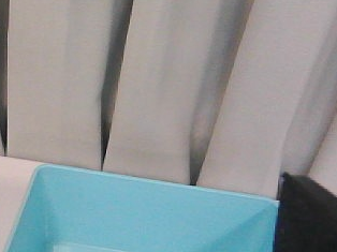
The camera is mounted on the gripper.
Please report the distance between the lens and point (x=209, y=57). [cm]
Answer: 57.2 centimetres
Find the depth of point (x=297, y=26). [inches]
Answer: 20.1 inches
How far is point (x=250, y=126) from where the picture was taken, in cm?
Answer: 59.9 centimetres
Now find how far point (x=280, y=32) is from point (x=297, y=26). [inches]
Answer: 0.7 inches
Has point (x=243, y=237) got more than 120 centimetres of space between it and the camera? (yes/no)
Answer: no
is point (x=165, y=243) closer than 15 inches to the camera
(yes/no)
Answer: no
